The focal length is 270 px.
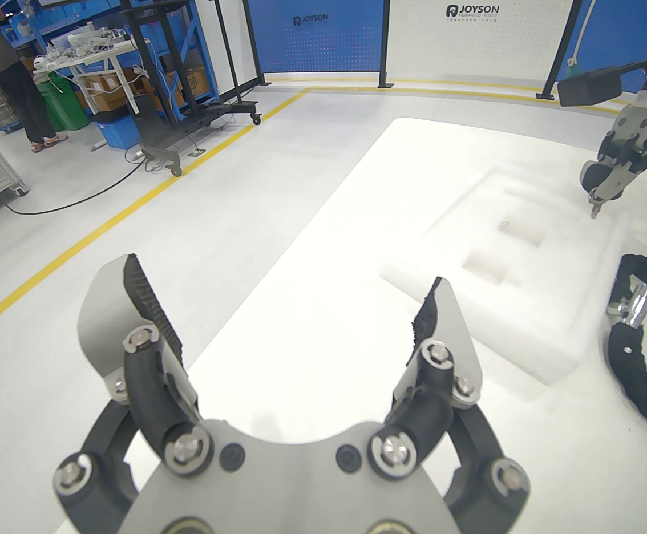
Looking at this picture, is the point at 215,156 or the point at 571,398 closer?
the point at 571,398

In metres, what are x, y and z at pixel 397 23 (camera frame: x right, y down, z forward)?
(0.692, -2.227, 2.456)

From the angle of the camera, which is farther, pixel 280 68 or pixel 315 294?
pixel 280 68

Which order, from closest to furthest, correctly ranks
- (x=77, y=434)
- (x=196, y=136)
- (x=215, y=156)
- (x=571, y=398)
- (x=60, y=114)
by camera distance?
(x=571, y=398), (x=77, y=434), (x=215, y=156), (x=196, y=136), (x=60, y=114)

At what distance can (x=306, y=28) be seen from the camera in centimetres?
274.8

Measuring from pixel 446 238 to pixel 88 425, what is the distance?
114.2 centimetres

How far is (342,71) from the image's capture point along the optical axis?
292.8 cm

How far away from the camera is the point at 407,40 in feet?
8.282

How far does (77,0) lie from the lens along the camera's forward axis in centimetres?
115.8

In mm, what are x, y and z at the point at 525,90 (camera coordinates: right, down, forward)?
(1791, -1557, 2451)

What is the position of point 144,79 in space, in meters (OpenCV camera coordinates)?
(-1.510, -1.607, 2.083)

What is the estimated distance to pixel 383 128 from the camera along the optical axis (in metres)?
2.141

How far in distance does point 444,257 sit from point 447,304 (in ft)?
0.806

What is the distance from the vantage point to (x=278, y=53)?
3.026 metres

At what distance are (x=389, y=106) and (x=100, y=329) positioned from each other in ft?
9.465

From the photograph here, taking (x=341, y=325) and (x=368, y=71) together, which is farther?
(x=368, y=71)

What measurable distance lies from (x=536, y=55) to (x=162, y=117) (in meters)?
3.177

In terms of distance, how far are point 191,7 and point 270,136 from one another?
4.780 ft

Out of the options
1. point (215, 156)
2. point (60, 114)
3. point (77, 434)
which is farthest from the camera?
point (60, 114)

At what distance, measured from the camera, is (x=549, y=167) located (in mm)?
536

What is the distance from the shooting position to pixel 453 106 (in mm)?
2384

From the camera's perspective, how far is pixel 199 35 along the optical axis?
2339 millimetres

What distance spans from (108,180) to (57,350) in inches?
59.58
